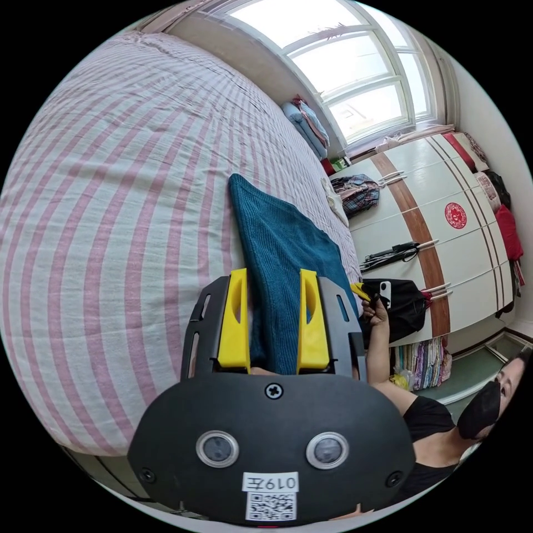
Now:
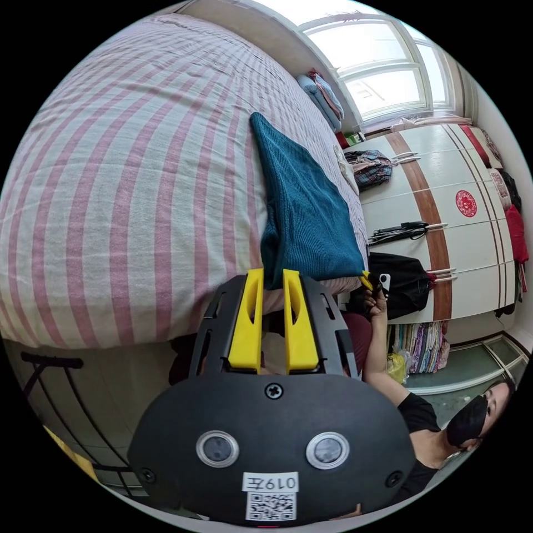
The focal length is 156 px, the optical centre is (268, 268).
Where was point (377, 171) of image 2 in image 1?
[365, 196]
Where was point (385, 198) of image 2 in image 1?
[374, 222]
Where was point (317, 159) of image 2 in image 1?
[306, 207]
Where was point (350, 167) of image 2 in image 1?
[338, 197]
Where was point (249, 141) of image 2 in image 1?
[226, 223]
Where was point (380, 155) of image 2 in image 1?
[367, 179]
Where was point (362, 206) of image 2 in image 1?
[353, 235]
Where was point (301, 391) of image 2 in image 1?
on the gripper
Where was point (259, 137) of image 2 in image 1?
[239, 216]
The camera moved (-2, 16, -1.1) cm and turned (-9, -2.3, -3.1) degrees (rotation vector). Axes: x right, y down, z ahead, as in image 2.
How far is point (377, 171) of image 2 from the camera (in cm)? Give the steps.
Same point in image 1: (365, 196)
Lens distortion: too large to triangulate
Estimated depth ≈ 185.6 cm
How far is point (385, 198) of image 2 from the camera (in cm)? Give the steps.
Same point in image 1: (374, 222)
Lens distortion: too large to triangulate
Estimated depth ≈ 200.9 cm
